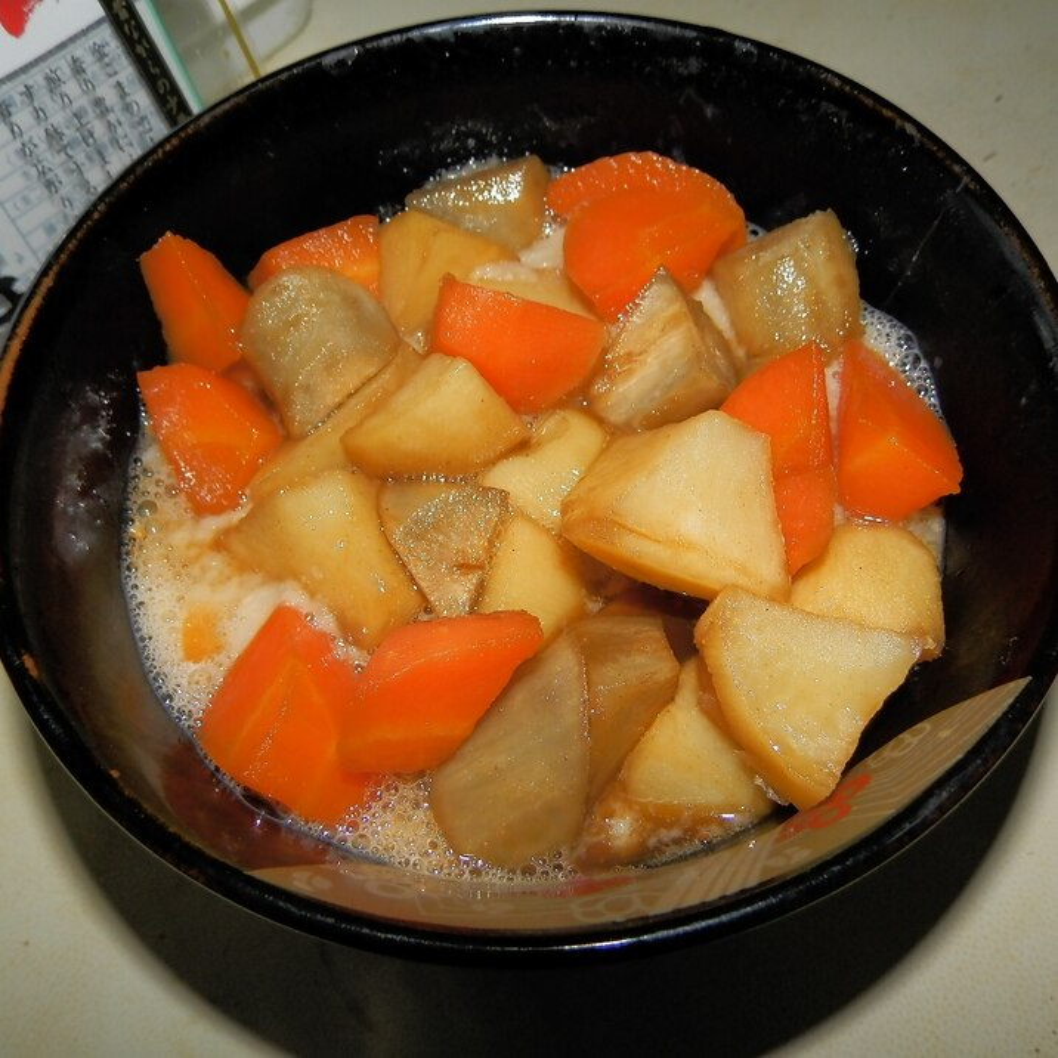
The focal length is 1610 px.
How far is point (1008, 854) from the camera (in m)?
0.259
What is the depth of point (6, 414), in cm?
24.9
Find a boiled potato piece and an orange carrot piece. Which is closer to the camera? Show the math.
Boiled potato piece: pixel (522, 766), depth ≈ 23.4 cm
Orange carrot piece: pixel (795, 444), depth ≈ 25.8 cm
Comparison: 23.4 < 25.8
Closer to the camera: boiled potato piece
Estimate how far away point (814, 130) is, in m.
0.278
